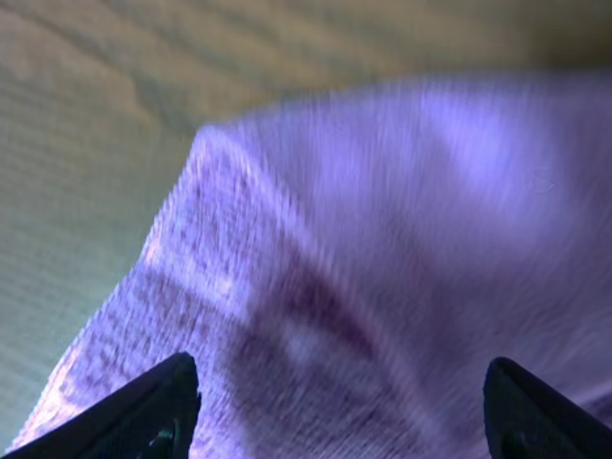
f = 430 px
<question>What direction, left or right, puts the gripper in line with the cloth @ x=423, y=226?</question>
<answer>right</answer>
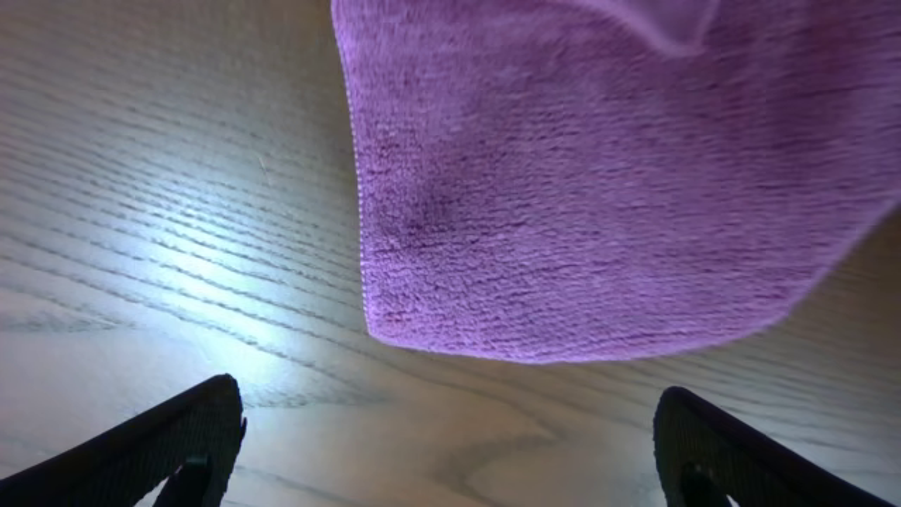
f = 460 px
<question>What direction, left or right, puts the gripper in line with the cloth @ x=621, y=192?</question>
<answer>right</answer>
